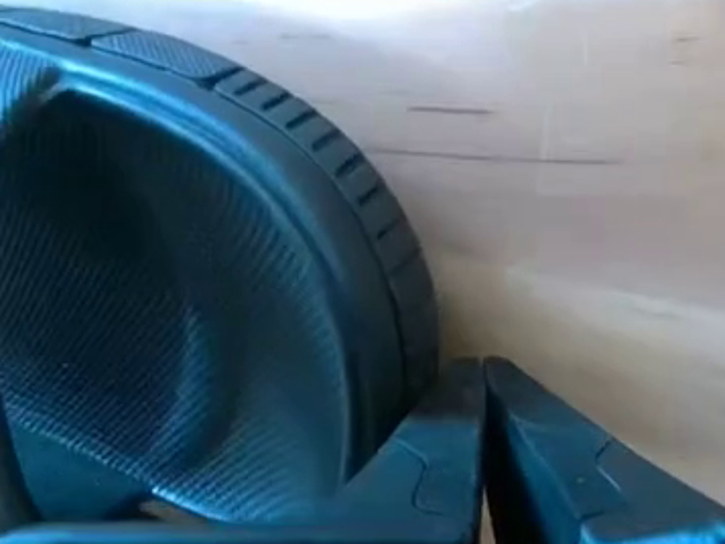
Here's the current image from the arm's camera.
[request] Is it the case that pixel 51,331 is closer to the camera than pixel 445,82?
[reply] no
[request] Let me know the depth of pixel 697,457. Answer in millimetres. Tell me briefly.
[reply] About 99 mm from the camera.
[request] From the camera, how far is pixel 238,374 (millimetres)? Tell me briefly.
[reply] Maybe 114 mm.
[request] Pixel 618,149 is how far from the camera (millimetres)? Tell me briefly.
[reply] Looks like 86 mm.
